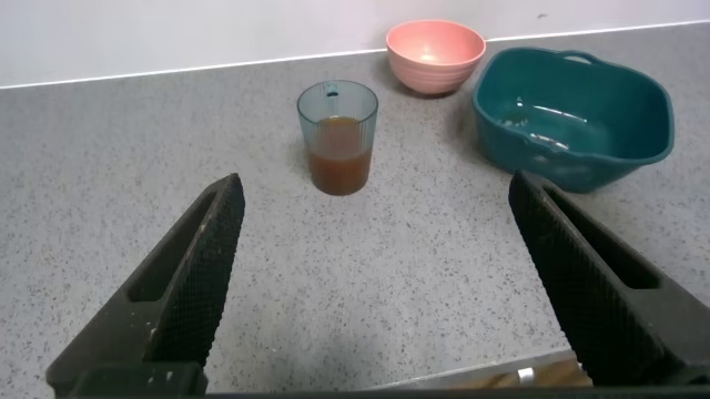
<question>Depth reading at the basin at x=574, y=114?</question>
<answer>20.2 inches.</answer>
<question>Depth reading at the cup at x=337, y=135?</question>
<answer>14.1 inches.</answer>
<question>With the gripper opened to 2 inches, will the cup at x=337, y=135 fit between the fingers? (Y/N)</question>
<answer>N.</answer>
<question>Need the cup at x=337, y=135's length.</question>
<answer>5.1 inches.</answer>
